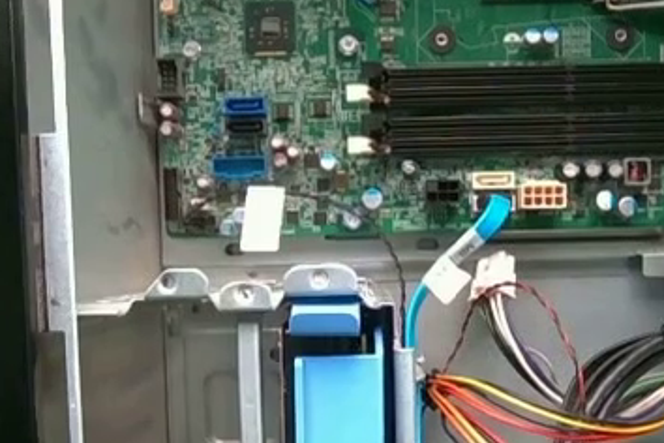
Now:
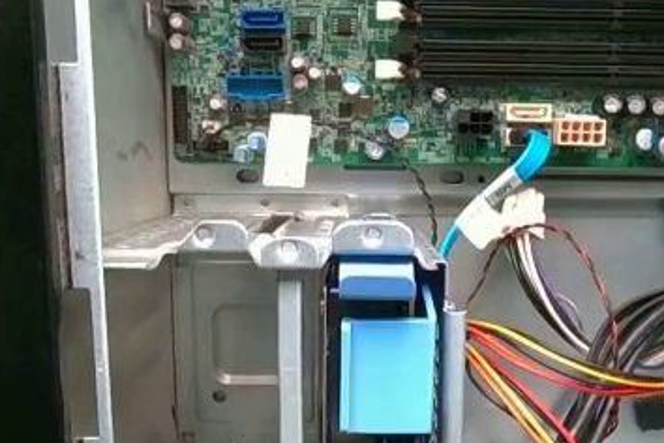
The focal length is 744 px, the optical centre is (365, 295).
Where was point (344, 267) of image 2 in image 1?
[295, 307]
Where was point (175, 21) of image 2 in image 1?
[165, 110]
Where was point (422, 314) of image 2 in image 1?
[372, 350]
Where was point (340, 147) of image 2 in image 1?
[320, 219]
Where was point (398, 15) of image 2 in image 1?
[367, 97]
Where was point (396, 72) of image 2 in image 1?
[367, 147]
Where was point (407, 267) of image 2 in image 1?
[353, 306]
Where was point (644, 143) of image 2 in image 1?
[604, 204]
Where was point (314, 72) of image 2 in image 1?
[292, 151]
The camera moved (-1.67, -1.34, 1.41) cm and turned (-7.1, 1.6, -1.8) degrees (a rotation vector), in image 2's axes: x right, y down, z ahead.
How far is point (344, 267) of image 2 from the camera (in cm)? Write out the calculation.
In image 1: (295, 307)
Lens distortion: small
Corrected for the turn = (295, 307) rotated by (7.1, -1.6, 1.8) degrees = (275, 212)
Parallax in x = 275 - 344 = -69 px
Pixels from centre = 275 - 365 = -90 px
Depth = (focal length * move right - pixels from centre * move ahead) / parallax = (744 * (-1.67) - (-90) * 1.41) / (-69) = (-1242.48 - (-126.9)) / (-69) = -1115.58 / (-69) = 16.2 cm
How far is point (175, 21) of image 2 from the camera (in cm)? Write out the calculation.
In image 1: (165, 110)
Lens distortion: small
Corrected for the turn = (165, 110) rotated by (7.1, -1.6, 1.8) degrees = (142, 0)
Parallax in x = 142 - 175 = -33 px
Pixels from centre = 142 - 365 = -223 px
Depth = (focal length * move right - pixels from centre * move ahead) / parallax = (744 * (-1.67) - (-223) * 1.41) / (-33) = (-1242.48 - (-314.43)) / (-33) = -928.05 / (-33) = 28.1 cm
